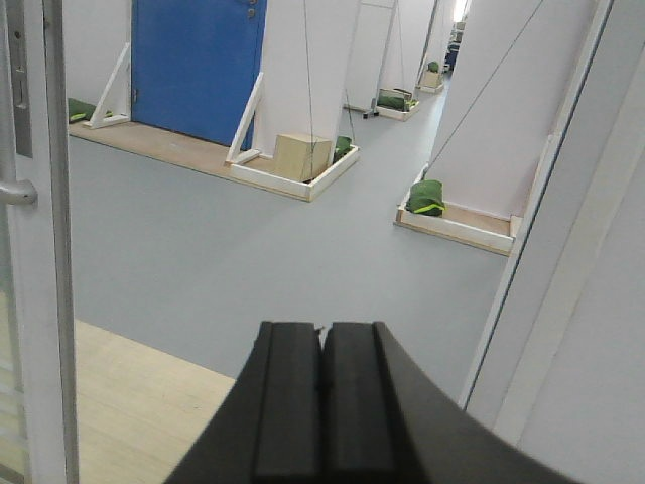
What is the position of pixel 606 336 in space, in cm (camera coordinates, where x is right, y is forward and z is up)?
(26.7, 47.1, -10.5)

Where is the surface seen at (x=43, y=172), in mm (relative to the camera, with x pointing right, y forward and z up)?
(-352, 637, 66)

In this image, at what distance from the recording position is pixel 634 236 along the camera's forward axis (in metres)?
0.436

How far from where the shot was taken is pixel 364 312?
188.9 centimetres

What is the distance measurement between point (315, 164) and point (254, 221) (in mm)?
745

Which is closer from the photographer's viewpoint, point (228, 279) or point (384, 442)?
point (384, 442)

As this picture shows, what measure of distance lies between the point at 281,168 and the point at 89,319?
5.073ft

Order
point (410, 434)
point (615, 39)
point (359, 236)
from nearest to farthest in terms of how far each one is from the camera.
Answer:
point (410, 434), point (615, 39), point (359, 236)

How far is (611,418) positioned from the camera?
49.5 centimetres

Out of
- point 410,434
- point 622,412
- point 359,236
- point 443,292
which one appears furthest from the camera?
point 359,236

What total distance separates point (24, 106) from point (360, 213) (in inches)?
86.84

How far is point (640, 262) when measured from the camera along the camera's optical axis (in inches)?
17.36

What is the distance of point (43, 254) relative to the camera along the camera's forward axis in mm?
686

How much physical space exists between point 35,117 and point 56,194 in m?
0.097

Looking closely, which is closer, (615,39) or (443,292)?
(615,39)

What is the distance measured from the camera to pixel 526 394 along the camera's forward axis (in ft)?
1.677

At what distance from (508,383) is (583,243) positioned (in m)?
0.164

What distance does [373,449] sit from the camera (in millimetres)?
75

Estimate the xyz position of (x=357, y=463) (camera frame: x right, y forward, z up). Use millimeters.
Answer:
(5, 72, -34)

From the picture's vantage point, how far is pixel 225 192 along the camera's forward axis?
2696 millimetres

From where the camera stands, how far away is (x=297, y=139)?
283.8 centimetres

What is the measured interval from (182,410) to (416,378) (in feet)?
4.423

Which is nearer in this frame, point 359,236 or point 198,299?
point 198,299
